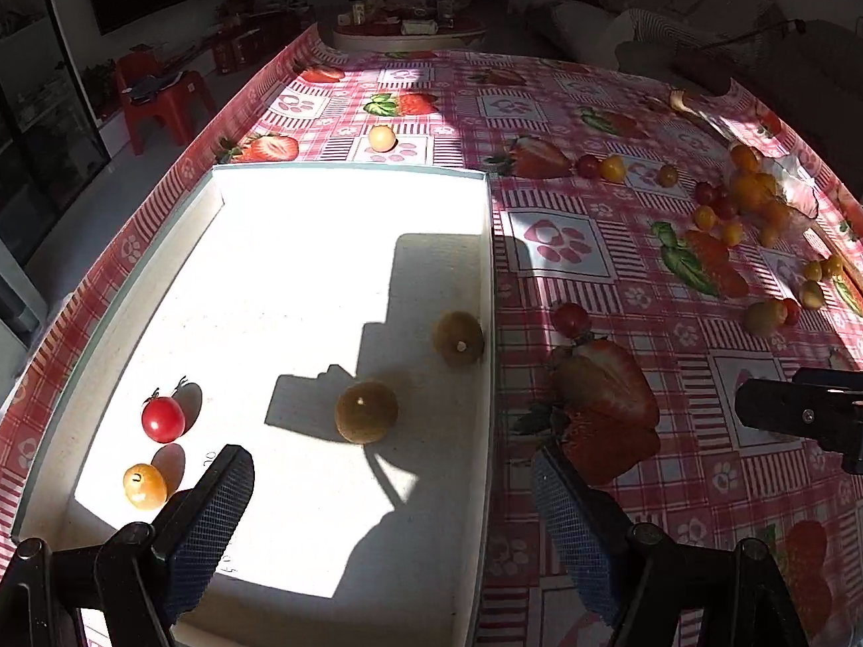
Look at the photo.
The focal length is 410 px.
<question>Is the brown fruit seen at <366, 411> narrow enough to grasp if the fingers open to 0.068 m?</question>
<answer>yes</answer>
<question>For the red cherry tomato seen at <163, 417> to end up at the brown fruit seen at <366, 411>, does it shift right or left?</question>
<answer>right</answer>
<question>To reach the white tray seen at <289, 282> in this image, which way should the brown fruit seen at <366, 411> go vertically?</question>
<answer>up</answer>
<question>On the screen, to get to the red cherry tomato seen at <163, 417>, which vertical direction does the white tray seen at <289, 282> need to take?</question>
<answer>down</answer>
